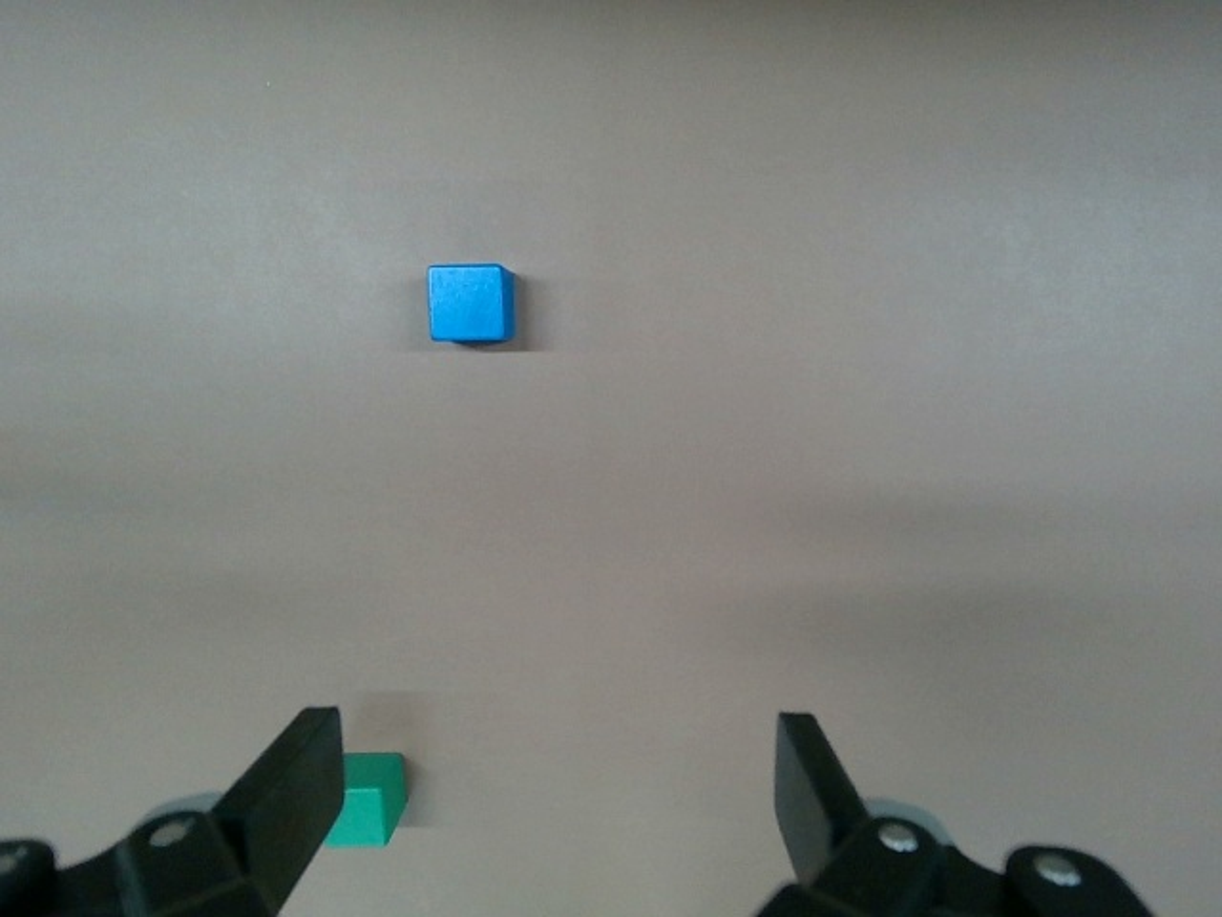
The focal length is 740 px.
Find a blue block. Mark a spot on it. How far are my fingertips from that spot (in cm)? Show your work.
Where the fingertips would meet: pixel (567, 730), depth ~ 16.4 cm
Blue block: pixel (468, 295), depth ~ 48.5 cm
Ahead = object depth - fingertip depth = 48.5 - 16.4 = 32.1 cm
Right of the fingertips ~ -8.6 cm
Down from the fingertips ~ -16.9 cm
Distance = sqrt(ahead**2 + right**2 + down**2) = sqrt(32.1**2 + (-8.6)**2 + (-16.9)**2) = 37.3 cm
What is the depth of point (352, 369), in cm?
54.2
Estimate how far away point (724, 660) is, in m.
0.574
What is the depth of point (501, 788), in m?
0.596
